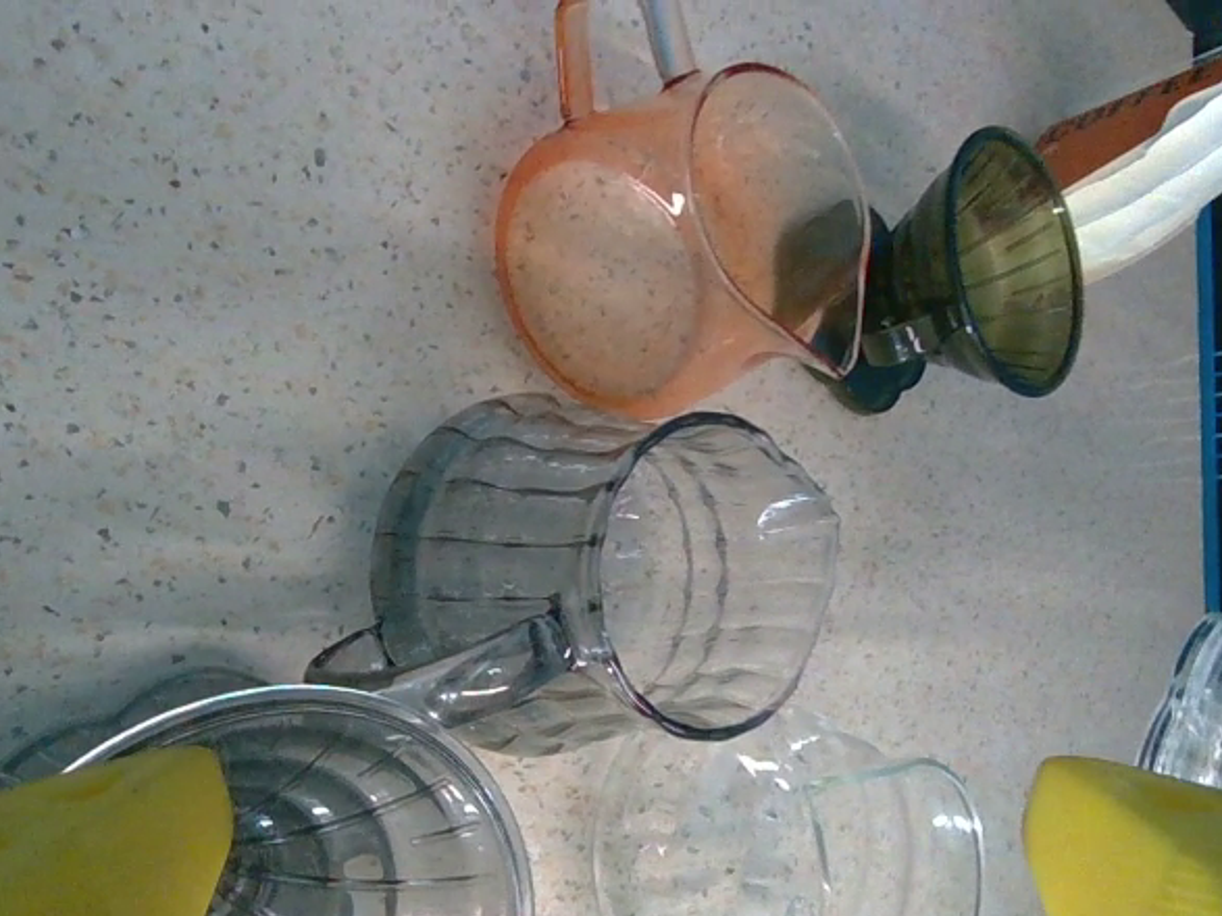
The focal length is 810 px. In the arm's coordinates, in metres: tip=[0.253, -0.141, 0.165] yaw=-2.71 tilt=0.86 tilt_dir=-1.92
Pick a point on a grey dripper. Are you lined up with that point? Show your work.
Grey dripper: pixel (363, 856)
Where the gripper would land if lowered vertically: (369, 710)
Offset right in the picture ≈ 0.012 m
Offset up in the picture ≈ -0.038 m
Picture right, in the arm's axes = (cos(yaw), sin(yaw)) = (cos(-2.71), sin(-2.71)) = (-0.908, -0.418)
Picture up, in the arm's axes = (-sin(yaw), cos(yaw)) = (0.418, -0.908)
Move = offset right * picture right + offset up * picture up = 0.012 * (-0.908, -0.418) + (-0.038) * (0.418, -0.908) = (-0.027, 0.029) m
New position = tip + move = (0.253, -0.141) + (-0.027, 0.029) = (0.226, -0.112) m
Distance to move = sqrt((-0.027)^2 + 0.029^2) = 0.040 m
Lined up (within 0.02 m)? 0.040 >= 0.02, so no
